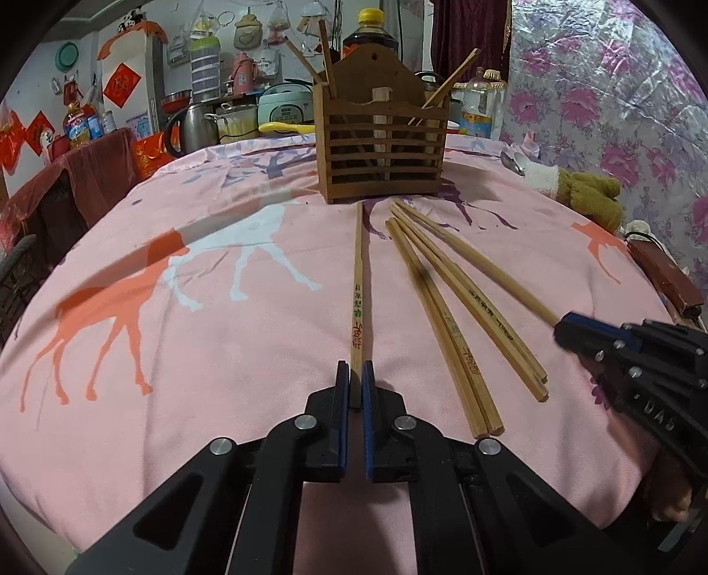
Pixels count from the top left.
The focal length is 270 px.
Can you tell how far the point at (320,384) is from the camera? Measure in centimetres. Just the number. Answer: 12.9
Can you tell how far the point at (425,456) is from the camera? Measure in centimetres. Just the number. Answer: 6.3
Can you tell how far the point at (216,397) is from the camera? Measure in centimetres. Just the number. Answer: 11.9
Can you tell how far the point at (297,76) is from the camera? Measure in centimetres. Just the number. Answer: 171.9
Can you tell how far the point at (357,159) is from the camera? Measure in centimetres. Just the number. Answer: 26.0
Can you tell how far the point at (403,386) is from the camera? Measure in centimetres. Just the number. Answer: 12.9
